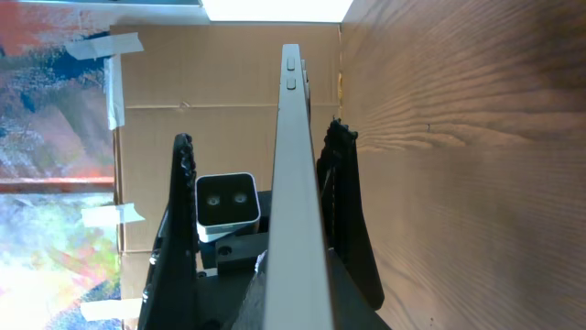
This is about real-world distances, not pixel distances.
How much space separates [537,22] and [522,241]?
0.16m

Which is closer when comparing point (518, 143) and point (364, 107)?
point (518, 143)

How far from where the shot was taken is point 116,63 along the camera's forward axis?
2.535ft

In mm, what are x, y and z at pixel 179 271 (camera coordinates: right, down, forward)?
(-39, 38, 104)

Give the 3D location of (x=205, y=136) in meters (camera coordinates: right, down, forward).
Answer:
(-0.222, -0.072, 0.780)

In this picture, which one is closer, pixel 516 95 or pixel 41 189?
pixel 516 95

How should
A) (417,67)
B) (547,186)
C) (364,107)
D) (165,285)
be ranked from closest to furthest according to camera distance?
(165,285) < (547,186) < (417,67) < (364,107)

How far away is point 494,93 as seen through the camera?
0.25 meters

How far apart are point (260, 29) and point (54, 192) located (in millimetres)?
698

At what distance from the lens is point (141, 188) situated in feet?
2.58

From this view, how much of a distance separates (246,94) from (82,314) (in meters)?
0.75

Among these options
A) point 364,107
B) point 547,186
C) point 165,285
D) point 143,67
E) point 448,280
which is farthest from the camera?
point 143,67

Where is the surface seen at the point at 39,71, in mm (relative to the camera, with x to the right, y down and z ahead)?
(-658, -243, 773)

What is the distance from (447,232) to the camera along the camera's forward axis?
0.33 meters

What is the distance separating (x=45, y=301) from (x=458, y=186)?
103.3 cm

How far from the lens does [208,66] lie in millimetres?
773

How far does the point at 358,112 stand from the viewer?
639 millimetres

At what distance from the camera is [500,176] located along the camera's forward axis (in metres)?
0.25

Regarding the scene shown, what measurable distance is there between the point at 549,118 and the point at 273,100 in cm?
63.2

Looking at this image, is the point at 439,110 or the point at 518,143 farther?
the point at 439,110

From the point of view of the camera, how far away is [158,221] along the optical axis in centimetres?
79.2

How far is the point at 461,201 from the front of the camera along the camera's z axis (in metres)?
0.30

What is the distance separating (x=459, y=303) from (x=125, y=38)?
0.90m
